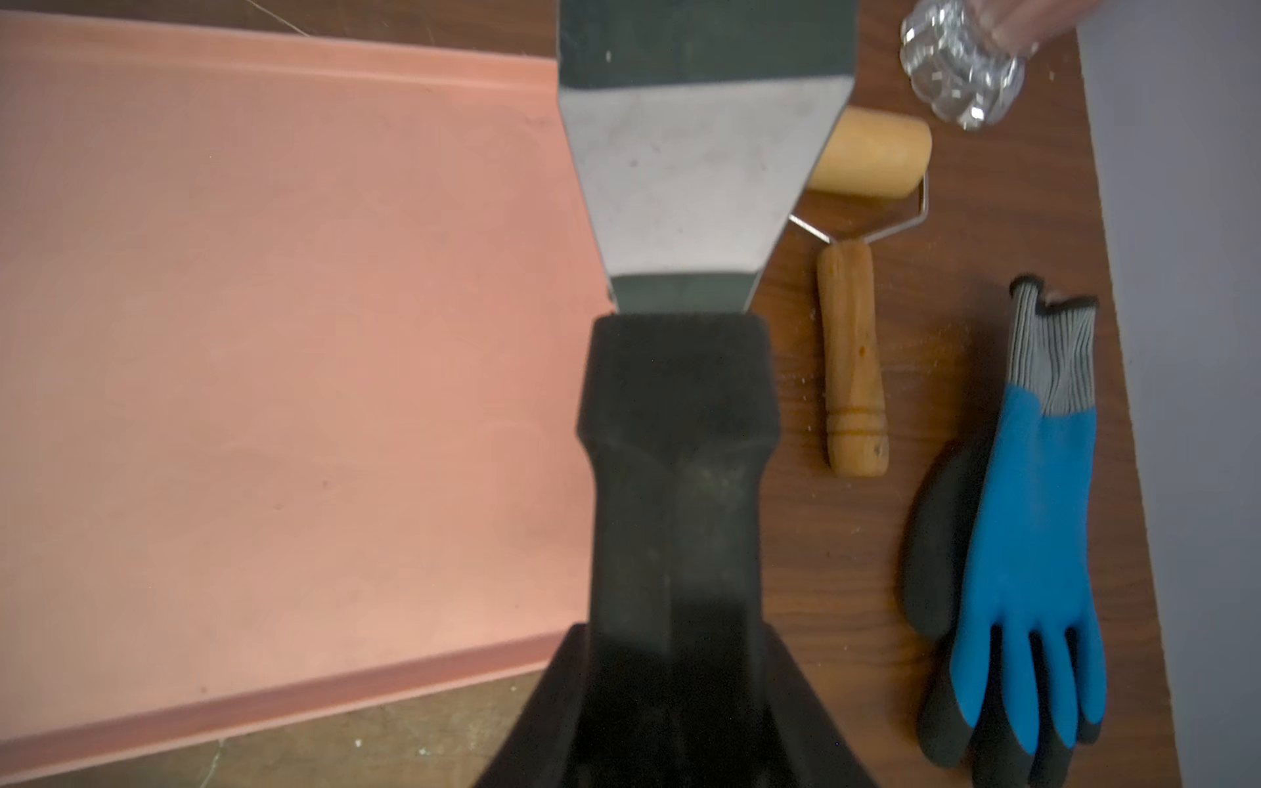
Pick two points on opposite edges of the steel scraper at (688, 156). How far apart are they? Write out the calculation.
Actual size: about 3.3 cm
Edge pixels: (573, 156), (819, 156)
Apparent size = 819 - 573 = 246 px
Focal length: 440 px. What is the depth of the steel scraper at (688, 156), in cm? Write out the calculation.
Depth = focal length * actual size / apparent size = 440 * 3.3 / 246 = 5.9 cm
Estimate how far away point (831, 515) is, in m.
0.247
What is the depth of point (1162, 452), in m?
0.308
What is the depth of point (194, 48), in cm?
22.1
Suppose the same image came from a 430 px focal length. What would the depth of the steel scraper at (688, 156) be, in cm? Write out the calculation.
Depth = focal length * actual size / apparent size = 430 * 3.3 / 246 = 5.8 cm
